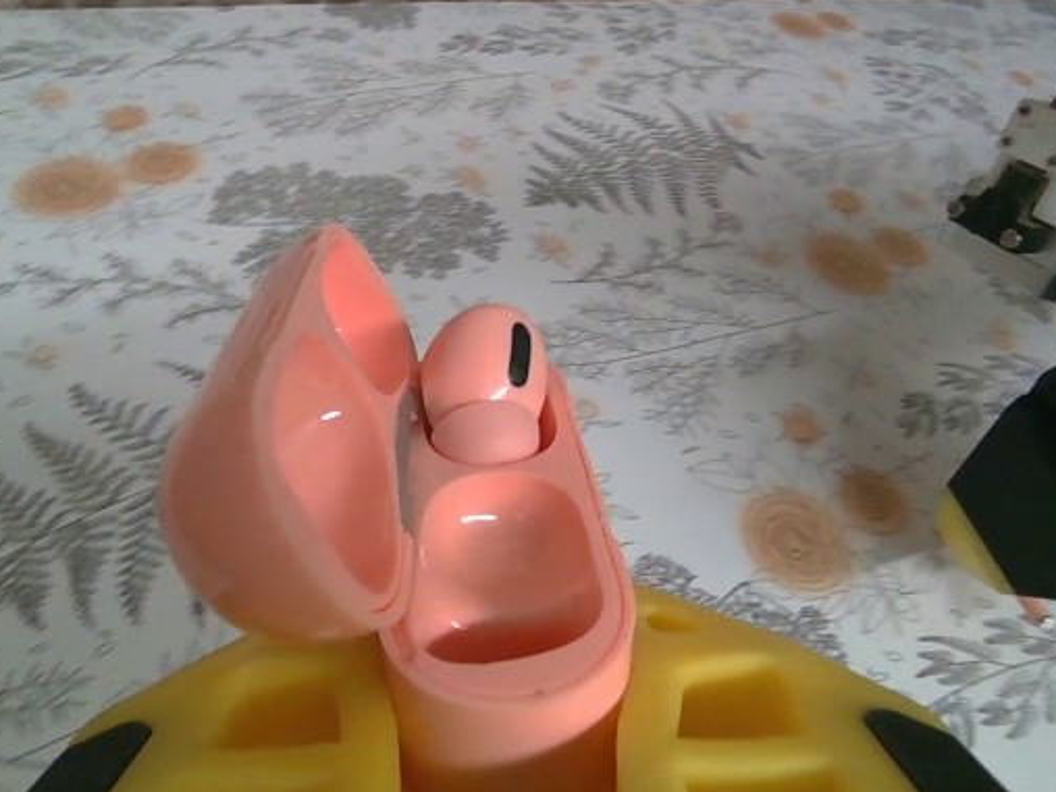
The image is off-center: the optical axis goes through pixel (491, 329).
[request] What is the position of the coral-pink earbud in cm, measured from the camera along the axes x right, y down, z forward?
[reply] (0.0, 0.3, 8.9)
